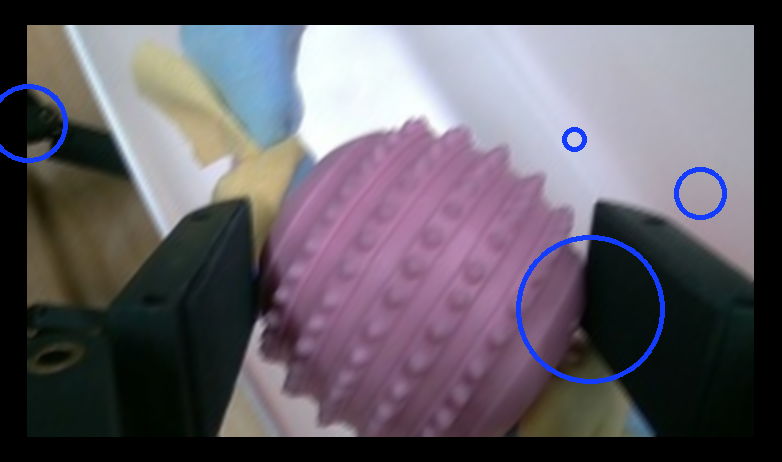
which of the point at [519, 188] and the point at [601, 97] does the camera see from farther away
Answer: The point at [601, 97]
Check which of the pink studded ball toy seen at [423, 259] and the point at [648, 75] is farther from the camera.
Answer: The point at [648, 75]
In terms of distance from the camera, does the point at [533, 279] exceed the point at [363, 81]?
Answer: No
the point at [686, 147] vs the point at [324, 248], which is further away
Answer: The point at [686, 147]
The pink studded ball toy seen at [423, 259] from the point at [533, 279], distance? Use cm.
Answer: 1.7 centimetres
